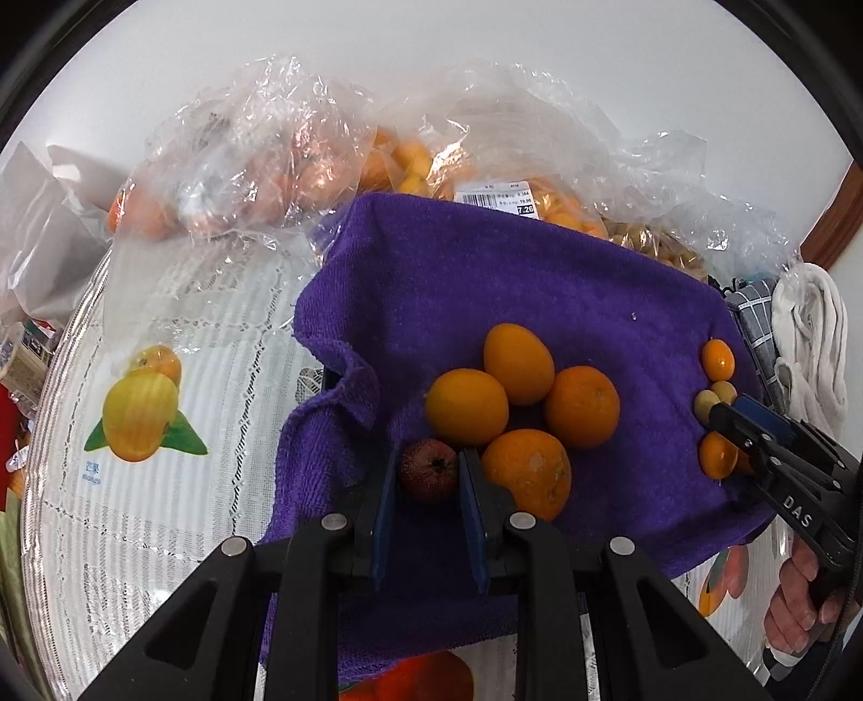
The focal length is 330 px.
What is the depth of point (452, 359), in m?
0.164
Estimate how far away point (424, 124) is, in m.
0.182
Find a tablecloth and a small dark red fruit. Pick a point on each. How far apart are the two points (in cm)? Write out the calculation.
Tablecloth: at (141, 405), depth ~ 12.4 cm
Small dark red fruit: at (427, 469), depth ~ 11.4 cm
Offset in the image plane ~ 15.0 cm
Depth offset = 12.4 - 11.4 = 1.0 cm
Distance = sqrt(offset in the image plane**2 + depth offset**2) = sqrt(15.0**2 + 1.0**2) = 15.0 cm
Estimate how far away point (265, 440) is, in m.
0.133
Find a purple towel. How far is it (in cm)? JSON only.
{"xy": [486, 281], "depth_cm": 19.2}
